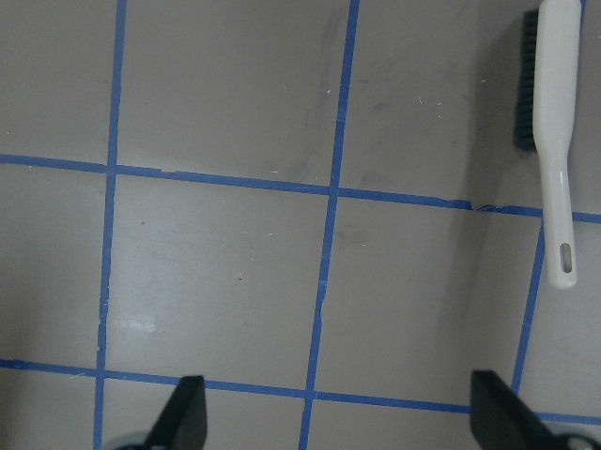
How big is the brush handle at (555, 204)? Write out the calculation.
Physical size ~ 12.3 cm
Opposite edges: (552, 159), (562, 288)
Size in pixels = sqrt((562 - 552)**2 + (288 - 159)**2) = 129 px
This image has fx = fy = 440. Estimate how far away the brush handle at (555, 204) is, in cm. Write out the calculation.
Distance = focal length * physical size / size in pixels = 440 * 12.3 / 129 = 42.0 cm
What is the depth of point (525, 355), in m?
0.51
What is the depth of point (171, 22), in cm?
45.6
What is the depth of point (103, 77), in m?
0.46
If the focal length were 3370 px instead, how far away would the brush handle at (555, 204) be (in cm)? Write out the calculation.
Distance = focal length * physical size / size in pixels = 3370 * 12.3 / 129 = 321.3 cm
